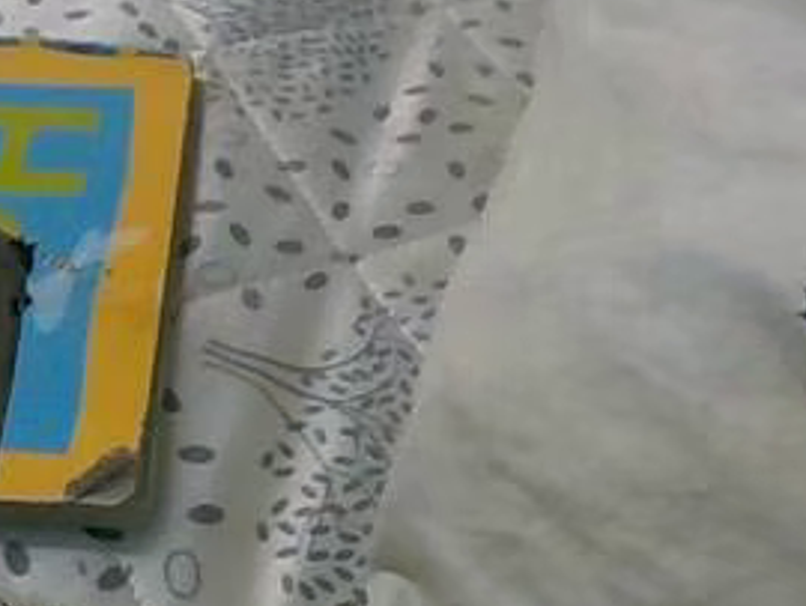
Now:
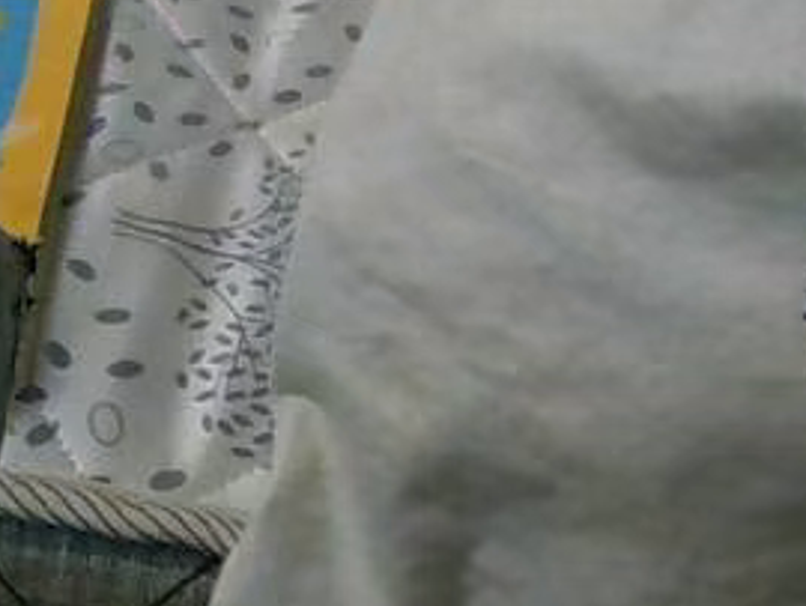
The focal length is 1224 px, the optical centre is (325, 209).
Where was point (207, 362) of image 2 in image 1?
[290, 515]
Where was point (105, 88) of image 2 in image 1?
[202, 205]
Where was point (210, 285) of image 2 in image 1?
[297, 429]
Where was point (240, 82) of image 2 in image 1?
[338, 211]
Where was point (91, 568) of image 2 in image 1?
out of view
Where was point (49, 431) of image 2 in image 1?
[122, 576]
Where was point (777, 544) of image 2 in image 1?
out of view
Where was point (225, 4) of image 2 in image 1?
[328, 126]
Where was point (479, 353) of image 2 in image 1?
[617, 573]
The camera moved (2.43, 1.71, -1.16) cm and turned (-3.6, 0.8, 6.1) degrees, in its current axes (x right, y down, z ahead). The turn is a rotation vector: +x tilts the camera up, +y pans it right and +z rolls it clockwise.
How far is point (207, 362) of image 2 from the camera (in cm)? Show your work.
Same point in image 1: (290, 515)
Lens distortion: small
Without the rotation = (290, 515) rotated by (3.6, -0.8, -6.1) degrees = (302, 438)
Disparity in x = 302 - 207 = 95 px
Pixels from centre = 302 - 325 = -23 px
Depth = (focal length * move right - pixels from centre * move ahead) / disparity = (1224 * 2.43 - (-23) * (-1.16)) / 95 = (2974.32 - 26.68) / 95 = 2947.64 / 95 = 31.0 cm
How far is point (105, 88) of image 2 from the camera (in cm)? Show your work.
Same point in image 1: (202, 205)
Lens distortion: small
Without the rotation = (202, 205) rotated by (3.6, -0.8, -6.1) degrees = (181, 142)
Disparity in x = 181 - 105 = 76 px
Pixels from centre = 181 - 325 = -144 px
Depth = (focal length * move right - pixels from centre * move ahead) / disparity = (1224 * 2.43 - (-144) * (-1.16)) / 76 = (2974.32 - 167.04) / 76 = 2807.28 / 76 = 36.9 cm
